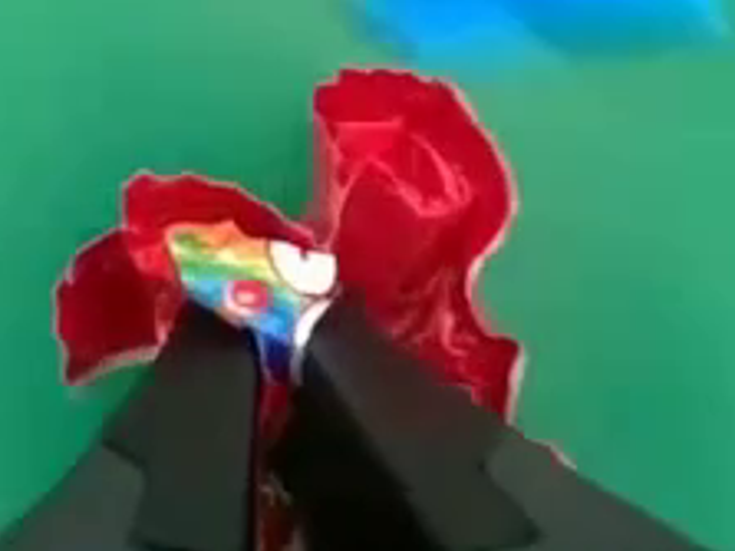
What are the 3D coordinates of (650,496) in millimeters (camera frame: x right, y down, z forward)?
(30, 24, 130)

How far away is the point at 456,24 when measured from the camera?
0.397 ft

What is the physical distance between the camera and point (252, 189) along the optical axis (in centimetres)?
12.0

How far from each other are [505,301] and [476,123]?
21mm

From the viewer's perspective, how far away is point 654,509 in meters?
0.130

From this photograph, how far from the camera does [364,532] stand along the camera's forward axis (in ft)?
0.263

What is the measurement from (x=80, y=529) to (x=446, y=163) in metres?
0.063

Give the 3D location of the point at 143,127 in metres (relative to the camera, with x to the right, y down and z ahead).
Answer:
(-0.025, -0.017, 0.117)

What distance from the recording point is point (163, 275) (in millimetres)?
100

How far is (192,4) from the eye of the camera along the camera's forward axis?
11.7 cm

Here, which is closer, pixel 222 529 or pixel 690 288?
pixel 222 529

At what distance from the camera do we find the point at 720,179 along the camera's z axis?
5.04 inches

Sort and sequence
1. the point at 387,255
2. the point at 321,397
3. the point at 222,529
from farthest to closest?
the point at 387,255
the point at 321,397
the point at 222,529

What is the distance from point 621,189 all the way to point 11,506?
77mm

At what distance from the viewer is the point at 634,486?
0.425ft

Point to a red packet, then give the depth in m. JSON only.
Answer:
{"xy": [400, 222], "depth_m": 0.110}

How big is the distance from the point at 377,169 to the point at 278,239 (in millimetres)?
13
